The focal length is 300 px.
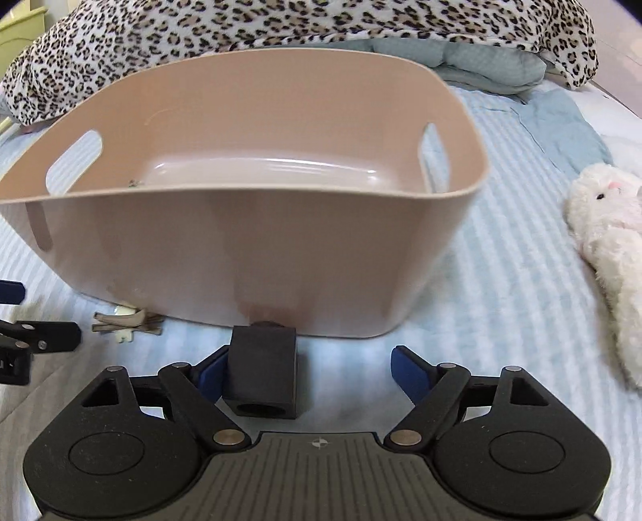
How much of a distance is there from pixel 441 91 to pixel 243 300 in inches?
6.63

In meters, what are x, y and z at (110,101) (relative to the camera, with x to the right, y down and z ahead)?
(-0.201, -0.173, 0.197)

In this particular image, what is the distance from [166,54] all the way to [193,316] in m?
0.520

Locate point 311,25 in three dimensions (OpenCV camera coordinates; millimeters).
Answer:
(-12, -417, 354)

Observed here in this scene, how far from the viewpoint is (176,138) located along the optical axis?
0.262 meters

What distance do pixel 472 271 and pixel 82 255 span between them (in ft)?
0.794

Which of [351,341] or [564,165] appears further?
[564,165]

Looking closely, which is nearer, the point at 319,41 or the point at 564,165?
the point at 564,165

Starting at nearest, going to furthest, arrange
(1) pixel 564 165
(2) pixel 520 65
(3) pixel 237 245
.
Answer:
(3) pixel 237 245
(1) pixel 564 165
(2) pixel 520 65

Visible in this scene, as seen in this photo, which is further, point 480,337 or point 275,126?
point 275,126

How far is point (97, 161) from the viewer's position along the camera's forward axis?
0.687 ft

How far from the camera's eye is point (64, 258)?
12.7 centimetres

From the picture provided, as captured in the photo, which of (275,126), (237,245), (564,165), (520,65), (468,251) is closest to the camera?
(237,245)

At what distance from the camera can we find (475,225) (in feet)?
0.719

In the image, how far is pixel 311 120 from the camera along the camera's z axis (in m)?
0.240

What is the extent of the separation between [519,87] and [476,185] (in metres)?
0.640

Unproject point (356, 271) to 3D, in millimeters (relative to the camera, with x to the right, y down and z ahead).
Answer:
(13, -4, 107)

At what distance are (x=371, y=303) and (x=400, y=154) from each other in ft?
0.525

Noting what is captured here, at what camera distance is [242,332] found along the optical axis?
125 millimetres

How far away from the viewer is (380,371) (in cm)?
15.8

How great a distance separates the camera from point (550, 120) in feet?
1.184

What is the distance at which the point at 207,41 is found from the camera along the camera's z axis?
1.198 ft

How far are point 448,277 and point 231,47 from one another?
504mm
